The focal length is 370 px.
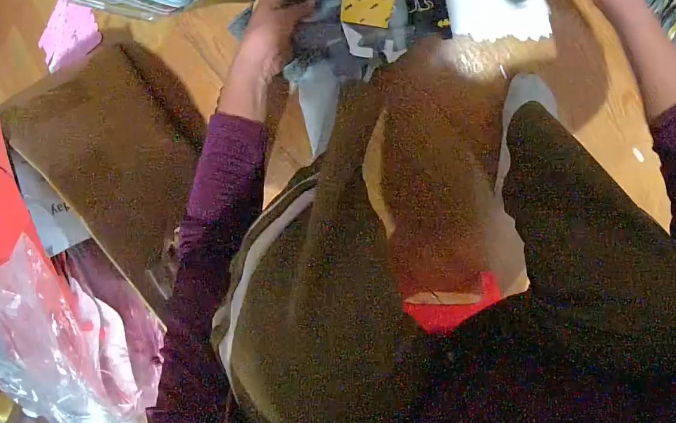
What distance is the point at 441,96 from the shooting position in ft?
1.679

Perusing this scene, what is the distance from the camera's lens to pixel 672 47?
199mm

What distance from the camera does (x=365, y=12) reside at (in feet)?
1.313

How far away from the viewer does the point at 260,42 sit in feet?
1.151

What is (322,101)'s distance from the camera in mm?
514

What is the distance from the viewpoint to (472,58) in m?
0.468

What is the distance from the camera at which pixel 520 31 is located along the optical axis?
43.2cm

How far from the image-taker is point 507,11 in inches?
16.45

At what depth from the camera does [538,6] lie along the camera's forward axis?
409 mm
